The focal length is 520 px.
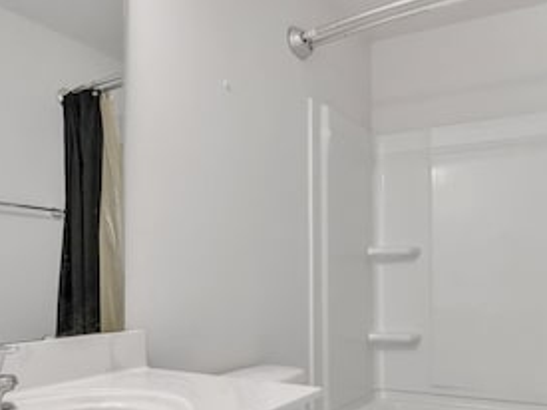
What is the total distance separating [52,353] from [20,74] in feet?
2.11

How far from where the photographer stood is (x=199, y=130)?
5.82 ft

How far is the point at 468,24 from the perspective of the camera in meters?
2.81

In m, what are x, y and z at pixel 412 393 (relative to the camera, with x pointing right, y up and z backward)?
(0.76, -1.03, -2.66)

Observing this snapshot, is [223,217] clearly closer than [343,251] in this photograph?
Yes

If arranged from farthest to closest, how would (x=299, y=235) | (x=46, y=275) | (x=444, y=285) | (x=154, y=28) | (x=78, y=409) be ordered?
1. (x=444, y=285)
2. (x=299, y=235)
3. (x=154, y=28)
4. (x=46, y=275)
5. (x=78, y=409)

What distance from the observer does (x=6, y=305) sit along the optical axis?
118 centimetres

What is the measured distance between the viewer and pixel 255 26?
211 centimetres

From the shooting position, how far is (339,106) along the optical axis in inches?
106

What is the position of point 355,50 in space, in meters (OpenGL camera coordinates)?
(0.45, 0.79, -2.89)

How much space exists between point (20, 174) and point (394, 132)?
2142 mm

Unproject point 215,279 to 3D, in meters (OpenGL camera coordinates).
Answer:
(-0.19, -0.26, -1.75)

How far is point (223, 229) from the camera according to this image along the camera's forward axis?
5.96 ft

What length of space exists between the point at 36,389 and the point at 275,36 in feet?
5.30

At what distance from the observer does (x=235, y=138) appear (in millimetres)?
1936

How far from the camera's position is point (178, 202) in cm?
165

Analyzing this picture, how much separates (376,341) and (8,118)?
83.8 inches

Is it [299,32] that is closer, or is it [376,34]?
[299,32]

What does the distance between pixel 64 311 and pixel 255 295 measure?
0.79m

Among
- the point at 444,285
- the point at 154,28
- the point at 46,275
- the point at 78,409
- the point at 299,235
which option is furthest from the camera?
the point at 444,285

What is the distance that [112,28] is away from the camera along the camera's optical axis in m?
1.53

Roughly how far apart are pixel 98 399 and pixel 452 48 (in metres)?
2.54

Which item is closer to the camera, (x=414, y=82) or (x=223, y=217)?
(x=223, y=217)
